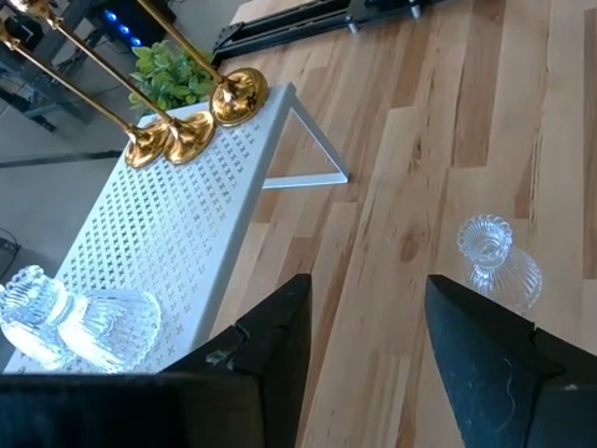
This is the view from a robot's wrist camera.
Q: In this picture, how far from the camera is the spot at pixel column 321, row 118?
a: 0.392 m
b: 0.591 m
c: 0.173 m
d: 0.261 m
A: b: 0.591 m
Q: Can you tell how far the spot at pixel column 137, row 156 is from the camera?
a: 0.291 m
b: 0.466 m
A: b: 0.466 m
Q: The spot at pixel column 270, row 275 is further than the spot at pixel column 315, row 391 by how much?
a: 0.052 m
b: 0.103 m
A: b: 0.103 m
